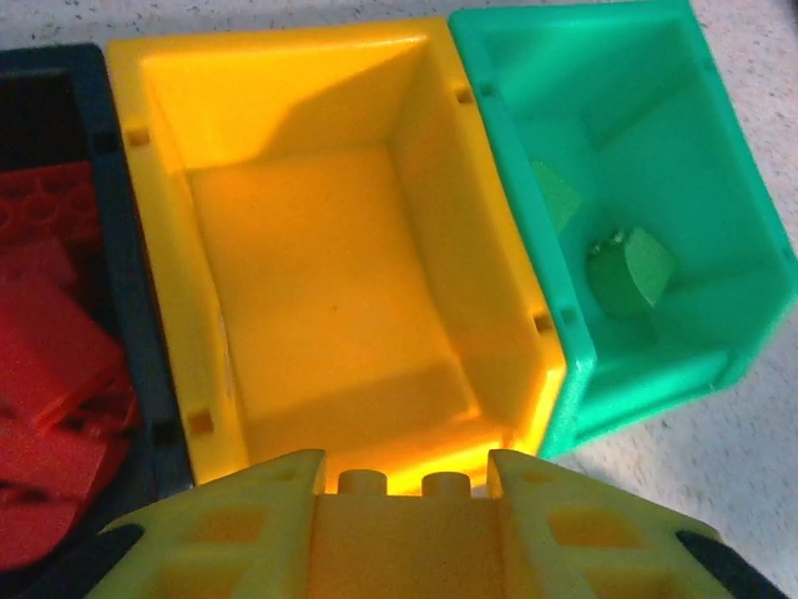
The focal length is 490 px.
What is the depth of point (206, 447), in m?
0.135
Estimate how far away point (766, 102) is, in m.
0.328
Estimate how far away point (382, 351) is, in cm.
22.9
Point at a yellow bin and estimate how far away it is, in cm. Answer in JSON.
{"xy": [355, 312], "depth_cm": 23.0}
